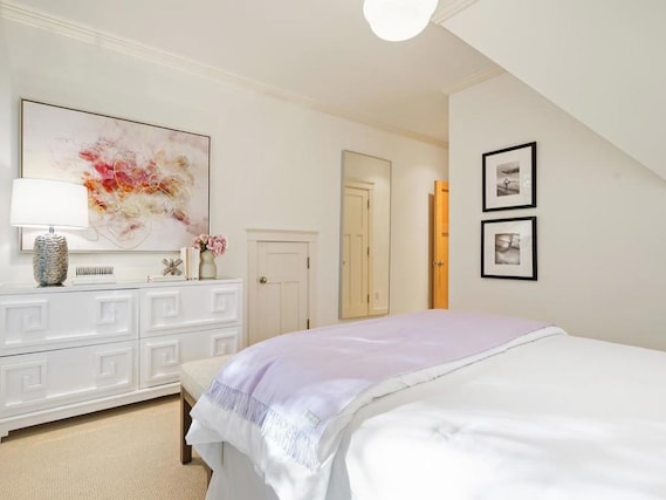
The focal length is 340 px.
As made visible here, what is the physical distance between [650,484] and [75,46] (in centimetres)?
349

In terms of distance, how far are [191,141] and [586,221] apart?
3105mm

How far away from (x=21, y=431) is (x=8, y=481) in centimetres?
56

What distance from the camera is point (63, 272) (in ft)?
6.75

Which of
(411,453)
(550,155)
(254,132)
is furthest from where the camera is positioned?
(254,132)

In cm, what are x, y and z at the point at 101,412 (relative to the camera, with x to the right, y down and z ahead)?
(-153, 107, 221)

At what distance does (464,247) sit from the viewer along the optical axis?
328 cm

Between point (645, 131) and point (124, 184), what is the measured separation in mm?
3375

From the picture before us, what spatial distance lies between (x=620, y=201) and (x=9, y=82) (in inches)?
162

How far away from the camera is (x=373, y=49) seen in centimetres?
270

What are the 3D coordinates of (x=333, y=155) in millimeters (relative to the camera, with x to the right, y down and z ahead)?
(-6, -1062, 3852)

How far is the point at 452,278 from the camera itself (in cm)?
338

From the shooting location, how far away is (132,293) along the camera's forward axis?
2.21 m

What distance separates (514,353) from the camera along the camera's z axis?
135 centimetres

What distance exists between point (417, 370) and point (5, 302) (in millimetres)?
2180

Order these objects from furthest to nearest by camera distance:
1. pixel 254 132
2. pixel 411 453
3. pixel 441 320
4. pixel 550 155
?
pixel 254 132 → pixel 550 155 → pixel 441 320 → pixel 411 453

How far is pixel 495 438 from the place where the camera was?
70cm

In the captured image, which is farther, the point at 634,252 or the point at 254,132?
the point at 254,132

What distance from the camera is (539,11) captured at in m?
1.85

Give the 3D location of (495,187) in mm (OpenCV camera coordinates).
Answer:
(1403, -537, 3026)

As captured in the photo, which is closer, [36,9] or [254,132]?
[36,9]

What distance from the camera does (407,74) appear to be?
10.1 ft

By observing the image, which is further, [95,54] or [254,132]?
[254,132]
